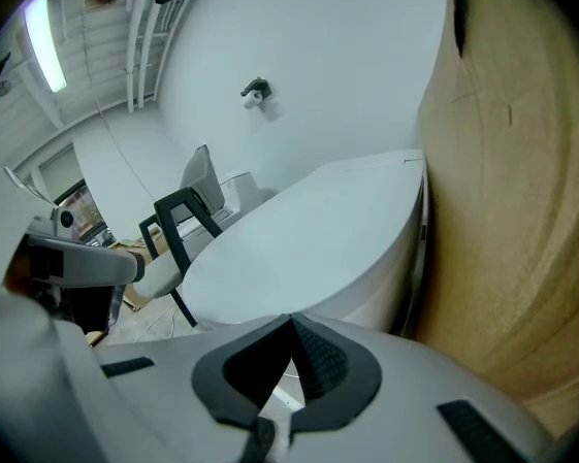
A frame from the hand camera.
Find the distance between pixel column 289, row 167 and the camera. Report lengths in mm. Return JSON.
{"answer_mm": 1022}
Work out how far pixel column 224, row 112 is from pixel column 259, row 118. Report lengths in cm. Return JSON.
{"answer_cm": 42.3}
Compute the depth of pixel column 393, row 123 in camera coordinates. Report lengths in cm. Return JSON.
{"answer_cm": 52.1}
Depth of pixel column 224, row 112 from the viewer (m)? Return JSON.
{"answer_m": 1.065}
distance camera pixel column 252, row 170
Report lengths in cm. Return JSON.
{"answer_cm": 126.5}
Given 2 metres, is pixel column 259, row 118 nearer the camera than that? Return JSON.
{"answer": true}
